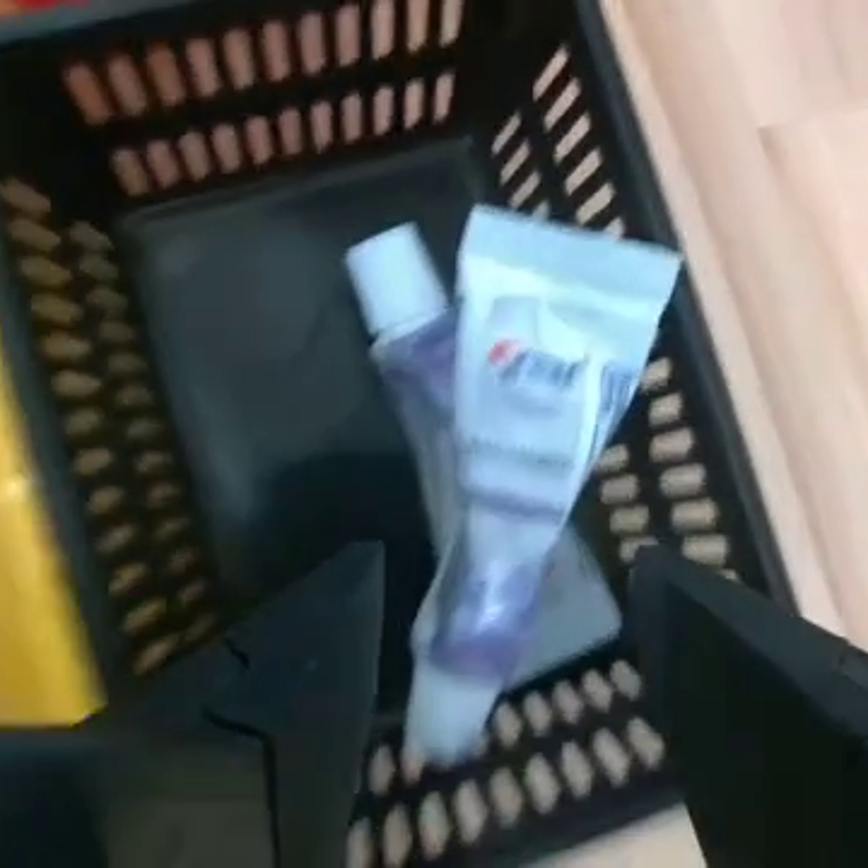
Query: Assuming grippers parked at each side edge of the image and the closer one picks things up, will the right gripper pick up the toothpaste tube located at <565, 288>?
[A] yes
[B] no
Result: [A] yes
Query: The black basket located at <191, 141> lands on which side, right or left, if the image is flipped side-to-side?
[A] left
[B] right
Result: [B] right
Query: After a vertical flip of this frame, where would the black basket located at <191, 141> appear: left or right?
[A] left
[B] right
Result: [A] left
